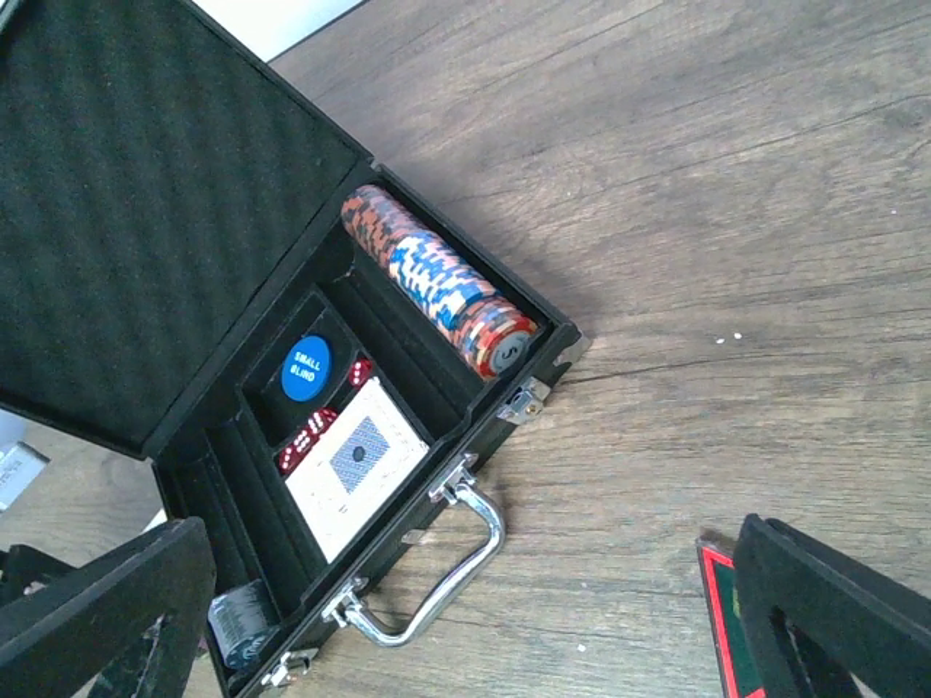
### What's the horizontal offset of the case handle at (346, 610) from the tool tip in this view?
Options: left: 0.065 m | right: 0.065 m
left: 0.065 m

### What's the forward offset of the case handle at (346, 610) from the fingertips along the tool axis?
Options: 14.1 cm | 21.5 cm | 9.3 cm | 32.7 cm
14.1 cm

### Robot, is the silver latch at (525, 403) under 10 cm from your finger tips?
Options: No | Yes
No

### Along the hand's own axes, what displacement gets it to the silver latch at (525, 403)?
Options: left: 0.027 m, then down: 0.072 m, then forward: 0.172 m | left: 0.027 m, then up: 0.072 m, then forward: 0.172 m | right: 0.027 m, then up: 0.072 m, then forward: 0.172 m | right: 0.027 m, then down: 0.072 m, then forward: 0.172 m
right: 0.027 m, then down: 0.072 m, then forward: 0.172 m

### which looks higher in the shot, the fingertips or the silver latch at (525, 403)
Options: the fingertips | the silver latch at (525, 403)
the silver latch at (525, 403)

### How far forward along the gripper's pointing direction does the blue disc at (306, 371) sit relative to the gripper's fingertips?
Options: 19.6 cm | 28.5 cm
28.5 cm

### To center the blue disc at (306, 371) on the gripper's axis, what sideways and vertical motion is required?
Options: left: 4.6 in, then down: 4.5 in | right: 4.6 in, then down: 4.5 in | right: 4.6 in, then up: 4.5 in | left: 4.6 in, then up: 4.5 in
left: 4.6 in, then down: 4.5 in

